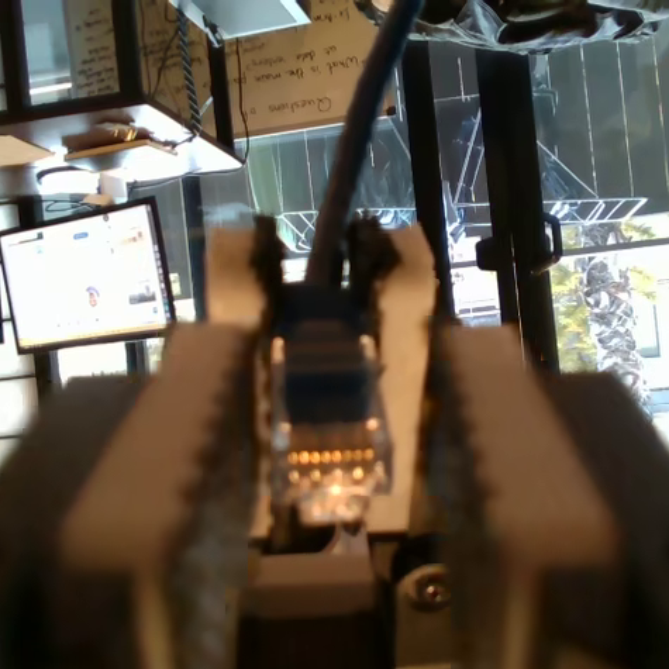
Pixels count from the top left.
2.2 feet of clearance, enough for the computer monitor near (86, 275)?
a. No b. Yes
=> b. Yes
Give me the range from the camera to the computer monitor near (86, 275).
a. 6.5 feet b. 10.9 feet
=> a. 6.5 feet
